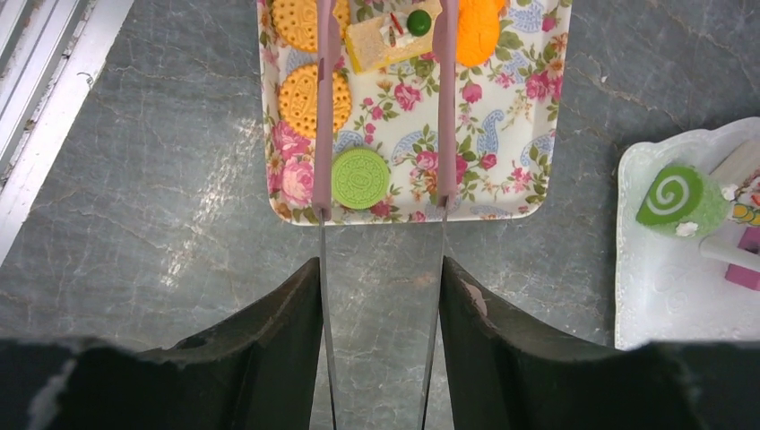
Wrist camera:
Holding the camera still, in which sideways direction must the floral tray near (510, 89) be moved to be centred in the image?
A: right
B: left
B
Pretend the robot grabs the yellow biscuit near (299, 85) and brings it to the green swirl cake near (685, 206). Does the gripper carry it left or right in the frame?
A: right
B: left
A
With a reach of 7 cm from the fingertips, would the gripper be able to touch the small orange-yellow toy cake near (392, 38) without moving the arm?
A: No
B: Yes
A
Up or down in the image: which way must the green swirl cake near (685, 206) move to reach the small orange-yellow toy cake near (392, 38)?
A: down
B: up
B
